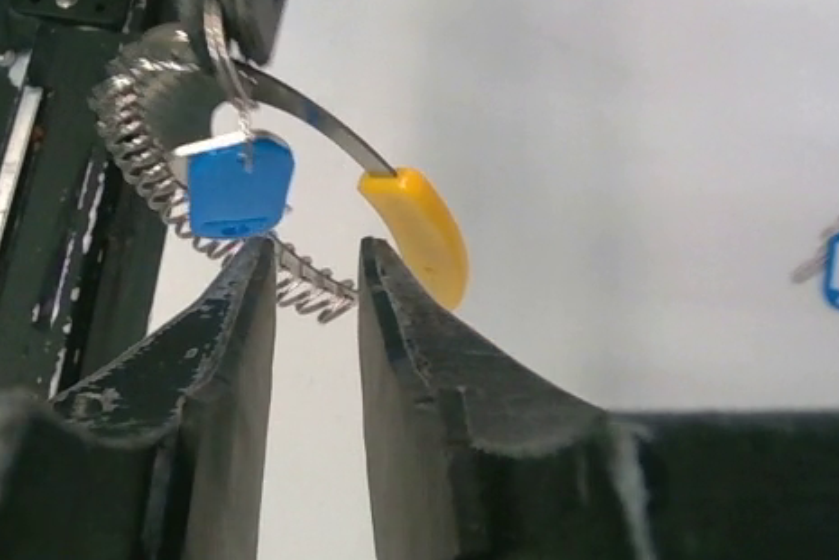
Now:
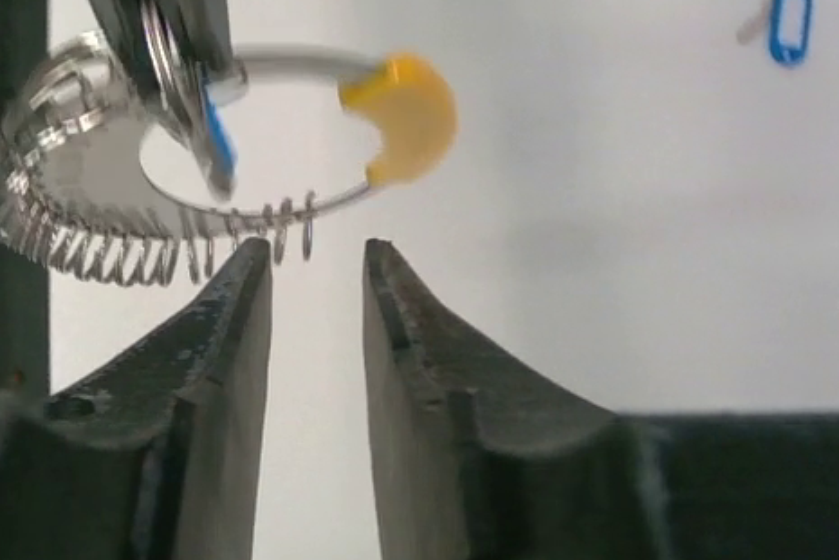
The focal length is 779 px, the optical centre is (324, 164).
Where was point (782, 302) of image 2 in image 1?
hidden
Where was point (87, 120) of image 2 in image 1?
moved
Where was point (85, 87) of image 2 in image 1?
moved
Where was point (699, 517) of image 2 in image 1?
on the gripper
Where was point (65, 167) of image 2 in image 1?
moved
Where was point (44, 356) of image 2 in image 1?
hidden
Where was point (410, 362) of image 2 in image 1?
on the gripper
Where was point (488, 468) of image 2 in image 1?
on the gripper
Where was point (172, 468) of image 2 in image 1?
on the gripper
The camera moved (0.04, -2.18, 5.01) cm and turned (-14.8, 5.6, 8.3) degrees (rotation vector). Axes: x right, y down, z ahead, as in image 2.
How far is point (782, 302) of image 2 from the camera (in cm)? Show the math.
Match in image 1: hidden, so can't triangulate
Depth by eye: about 40.8 cm
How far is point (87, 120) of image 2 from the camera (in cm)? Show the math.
Match in image 1: it moved, so can't triangulate
Depth by eye: about 11.6 cm
